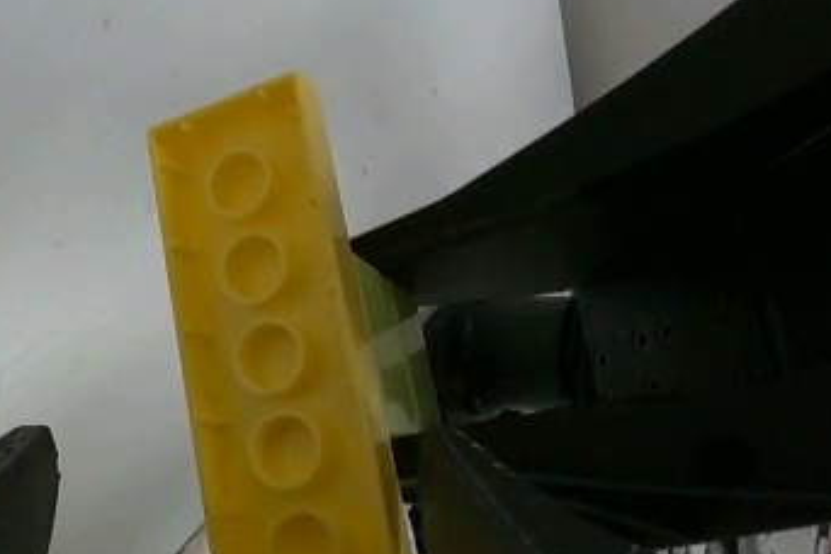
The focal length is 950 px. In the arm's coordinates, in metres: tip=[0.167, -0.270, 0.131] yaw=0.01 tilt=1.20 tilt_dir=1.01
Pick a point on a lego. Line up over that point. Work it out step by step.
Lego: pixel (312, 547)
Going straight down, the gripper lands at: (186, 443)
Offset right in the picture ≈ 0.006 m
Offset up in the picture ≈ -0.016 m
Picture right, in the arm's axes = (cos(yaw), sin(yaw)) = (cos(0.01), sin(0.01)) = (1.000, 0.010)
Picture up, in the arm's axes = (-sin(yaw), cos(yaw)) = (-0.010, 1.000)
Move = offset right × picture right + offset up × picture up = 0.006 × (1.000, 0.010) + (-0.016) × (-0.010, 1.000) = (0.006, -0.016) m
Goal = tip + move = (0.167, -0.270) + (0.006, -0.016) = (0.173, -0.286) m
Length of the move = √(0.006² + (-0.016)²) = 0.017 m
Lined up already (within 0.02 m)? 0.017 < 0.02, so yes
